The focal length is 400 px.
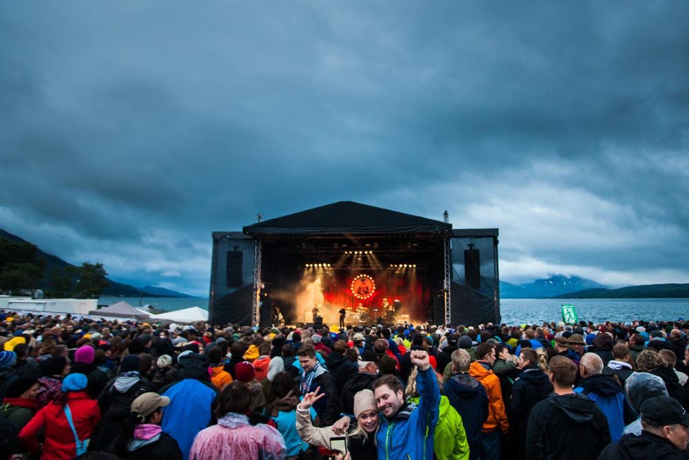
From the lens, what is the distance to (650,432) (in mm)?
2014

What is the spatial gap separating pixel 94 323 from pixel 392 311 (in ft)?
53.7

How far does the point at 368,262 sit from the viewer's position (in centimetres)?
2361

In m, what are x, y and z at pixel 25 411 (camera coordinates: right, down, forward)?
(-2.49, 1.41, 3.13)

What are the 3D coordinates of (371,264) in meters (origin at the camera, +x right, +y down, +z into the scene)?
(1.58, 2.00, 23.28)

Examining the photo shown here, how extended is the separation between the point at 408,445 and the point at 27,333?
716 centimetres

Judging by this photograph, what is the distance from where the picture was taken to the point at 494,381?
3822mm

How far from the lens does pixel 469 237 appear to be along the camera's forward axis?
18.3m

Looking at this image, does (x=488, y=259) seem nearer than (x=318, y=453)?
No

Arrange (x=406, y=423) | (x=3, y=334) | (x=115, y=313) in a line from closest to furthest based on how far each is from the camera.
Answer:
1. (x=406, y=423)
2. (x=3, y=334)
3. (x=115, y=313)

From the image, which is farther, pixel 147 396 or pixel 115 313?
pixel 115 313

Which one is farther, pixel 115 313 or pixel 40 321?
pixel 115 313

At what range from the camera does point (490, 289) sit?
58.7 ft

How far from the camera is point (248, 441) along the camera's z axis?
226cm

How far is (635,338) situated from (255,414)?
5470mm

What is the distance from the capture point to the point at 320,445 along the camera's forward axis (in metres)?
2.39

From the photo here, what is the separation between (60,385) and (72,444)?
57 centimetres

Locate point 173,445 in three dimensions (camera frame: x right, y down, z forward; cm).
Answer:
(-101, 127, 236)

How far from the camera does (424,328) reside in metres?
15.0

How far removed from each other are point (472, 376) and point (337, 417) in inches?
51.3

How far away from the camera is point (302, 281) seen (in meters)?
23.6

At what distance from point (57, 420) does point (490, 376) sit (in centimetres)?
364

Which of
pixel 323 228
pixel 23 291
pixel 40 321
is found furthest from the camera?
pixel 23 291
